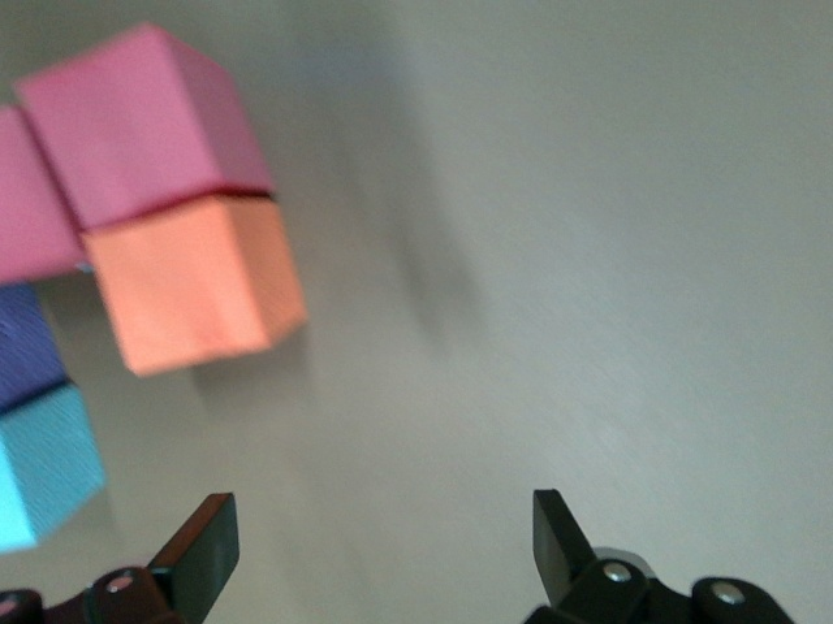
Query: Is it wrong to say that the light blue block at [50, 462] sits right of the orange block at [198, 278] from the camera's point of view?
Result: yes
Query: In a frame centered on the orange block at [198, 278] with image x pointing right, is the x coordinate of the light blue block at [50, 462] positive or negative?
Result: negative
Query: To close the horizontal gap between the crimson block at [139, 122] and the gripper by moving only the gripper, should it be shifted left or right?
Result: left
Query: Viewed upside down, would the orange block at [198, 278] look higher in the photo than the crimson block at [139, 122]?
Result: yes
